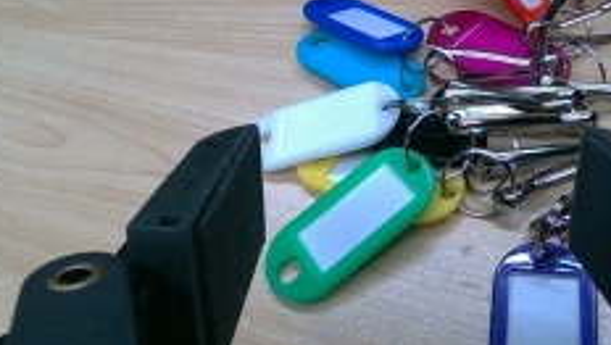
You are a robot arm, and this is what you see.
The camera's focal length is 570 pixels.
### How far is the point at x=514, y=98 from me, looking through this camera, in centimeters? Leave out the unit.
14.0

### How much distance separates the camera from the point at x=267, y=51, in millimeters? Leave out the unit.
194

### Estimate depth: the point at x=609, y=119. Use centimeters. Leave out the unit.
14.3

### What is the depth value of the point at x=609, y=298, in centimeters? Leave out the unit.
8.1

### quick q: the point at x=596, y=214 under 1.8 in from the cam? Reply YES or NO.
NO

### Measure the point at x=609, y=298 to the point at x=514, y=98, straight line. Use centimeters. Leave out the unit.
7.0

